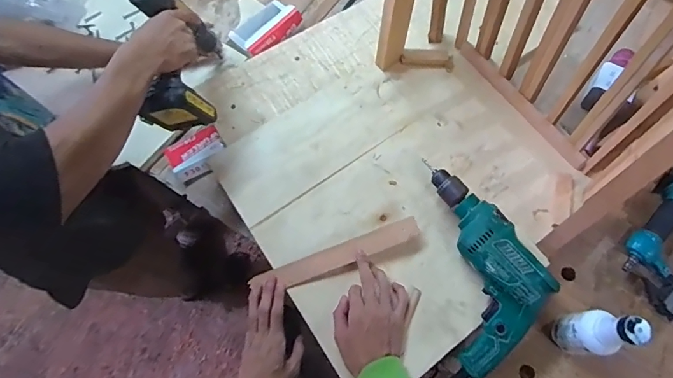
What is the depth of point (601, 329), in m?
0.545
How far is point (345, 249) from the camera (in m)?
0.641
